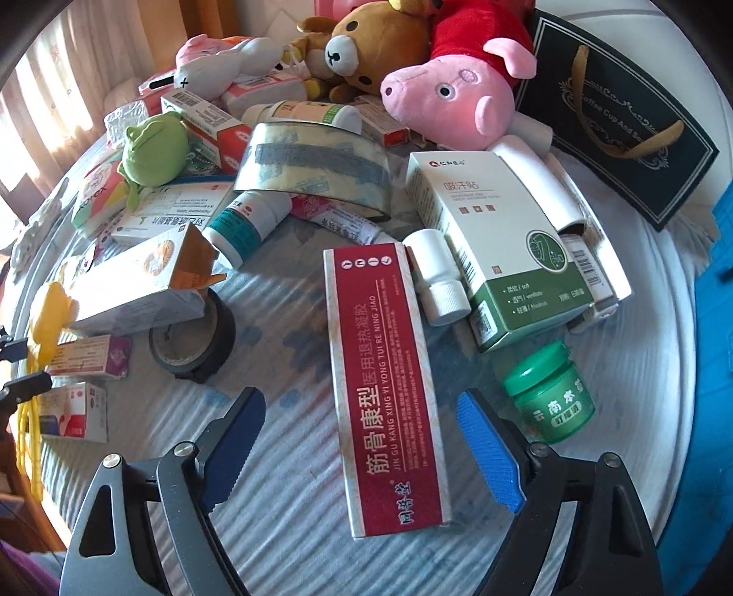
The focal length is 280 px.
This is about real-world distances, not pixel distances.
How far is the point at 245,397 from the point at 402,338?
7.3 centimetres

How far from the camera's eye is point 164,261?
11.8 centimetres

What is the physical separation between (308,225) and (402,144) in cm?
12.8

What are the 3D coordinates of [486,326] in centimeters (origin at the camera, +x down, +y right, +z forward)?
(0.7, 6.5, 13.5)

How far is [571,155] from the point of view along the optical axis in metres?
0.243

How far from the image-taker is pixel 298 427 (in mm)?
135

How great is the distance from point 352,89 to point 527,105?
0.707 feet

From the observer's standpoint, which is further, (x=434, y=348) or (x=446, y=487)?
(x=434, y=348)

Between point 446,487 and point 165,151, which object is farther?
point 165,151

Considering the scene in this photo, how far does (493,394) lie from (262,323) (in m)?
0.137

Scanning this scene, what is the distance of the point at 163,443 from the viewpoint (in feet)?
0.415

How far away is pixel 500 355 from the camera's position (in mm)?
149

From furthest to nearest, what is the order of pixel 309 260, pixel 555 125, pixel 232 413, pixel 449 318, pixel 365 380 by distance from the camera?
pixel 555 125
pixel 309 260
pixel 449 318
pixel 365 380
pixel 232 413

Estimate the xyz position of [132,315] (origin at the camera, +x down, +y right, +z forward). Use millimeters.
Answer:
(1, -131, 124)

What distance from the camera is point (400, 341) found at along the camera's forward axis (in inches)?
5.02

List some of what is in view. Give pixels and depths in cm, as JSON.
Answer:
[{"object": "long red box", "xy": [380, 380], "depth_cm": 12.1}]

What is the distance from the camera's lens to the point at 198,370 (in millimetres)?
133

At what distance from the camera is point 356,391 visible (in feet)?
0.390
